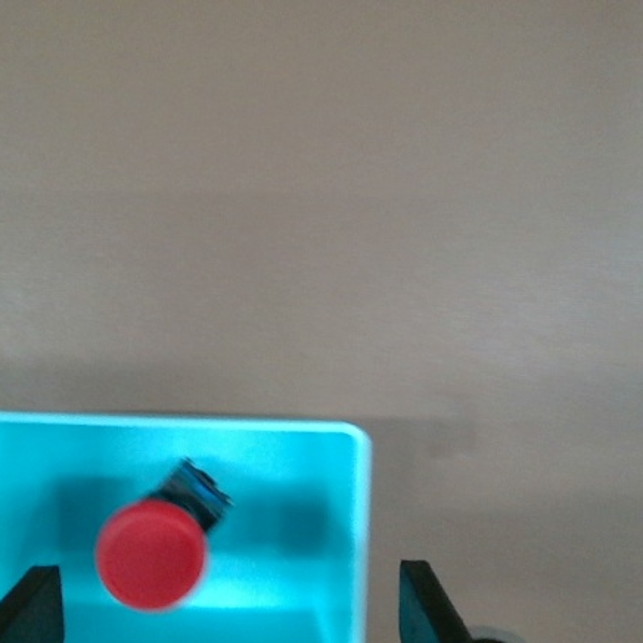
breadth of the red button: 3.6 centimeters.
